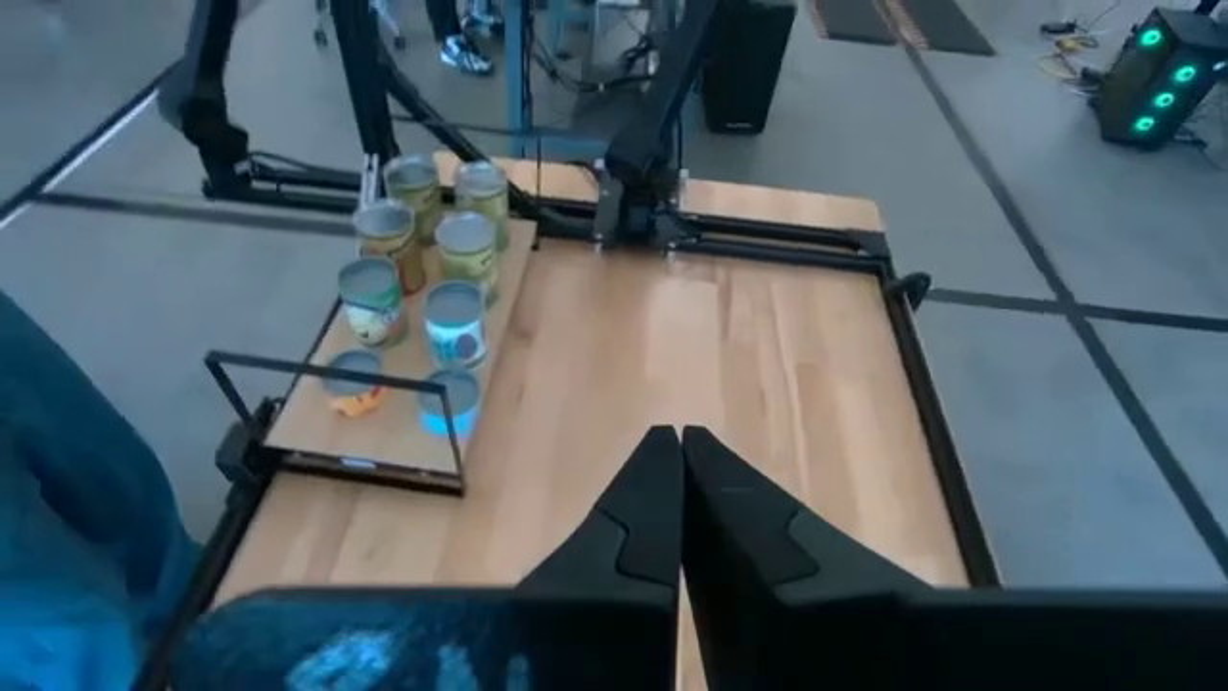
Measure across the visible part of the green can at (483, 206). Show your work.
Real size ≈ 6.0 cm
Endpoints: (457, 206), (507, 206)
Apparent size = 507 - 457 = 50 px
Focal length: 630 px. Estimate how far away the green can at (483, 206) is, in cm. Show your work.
Depth = focal length · real size / apparent size = 630 · 6.0 / 50 = 75.6 cm
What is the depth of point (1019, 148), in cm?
293.2
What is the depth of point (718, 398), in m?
0.75
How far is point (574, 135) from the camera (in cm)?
242.9
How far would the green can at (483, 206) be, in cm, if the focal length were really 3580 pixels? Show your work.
Depth = focal length · real size / apparent size = 3580 · 6.0 / 50 = 429.6 cm
